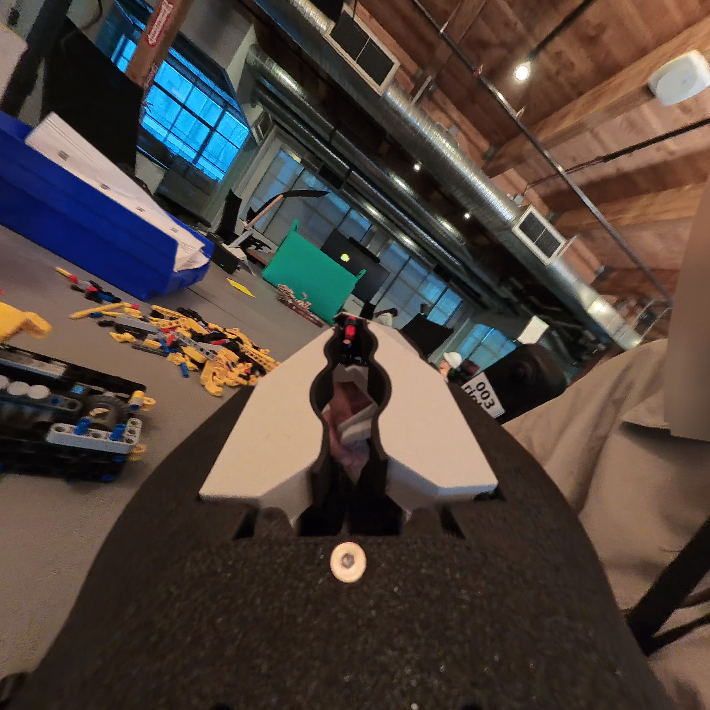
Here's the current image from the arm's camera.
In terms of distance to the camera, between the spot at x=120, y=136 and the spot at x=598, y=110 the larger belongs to the spot at x=598, y=110.
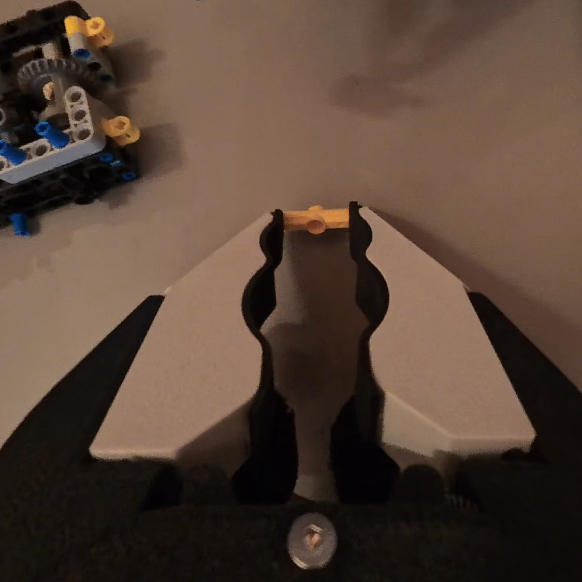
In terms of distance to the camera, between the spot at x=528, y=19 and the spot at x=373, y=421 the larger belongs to the spot at x=528, y=19.
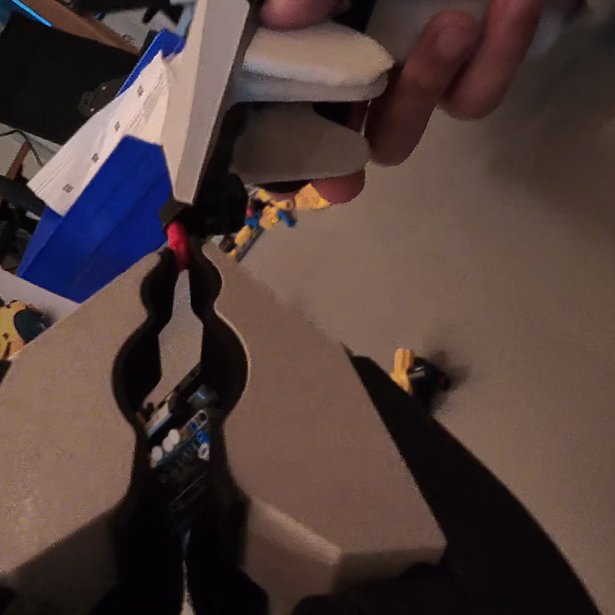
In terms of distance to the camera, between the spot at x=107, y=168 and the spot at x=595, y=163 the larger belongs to the spot at x=107, y=168.
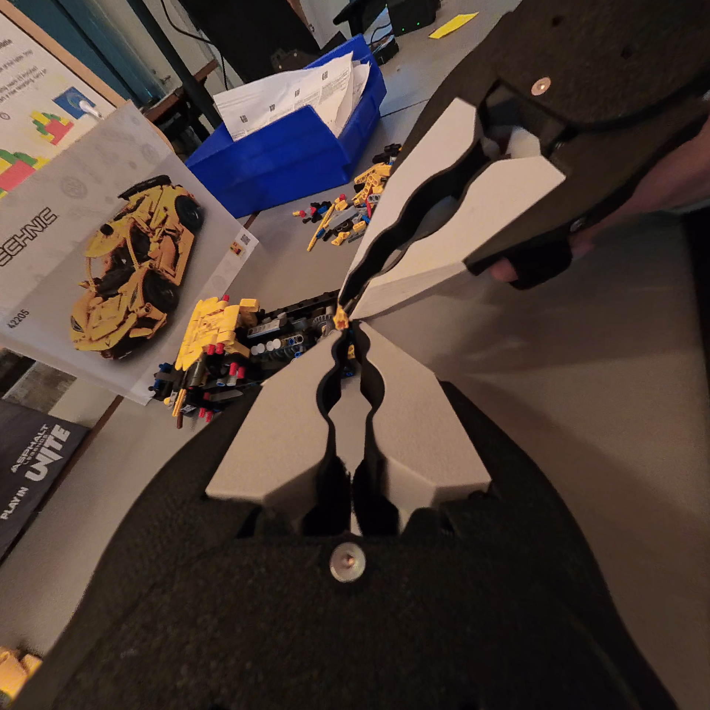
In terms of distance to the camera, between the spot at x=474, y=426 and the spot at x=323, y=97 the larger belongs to the spot at x=323, y=97.
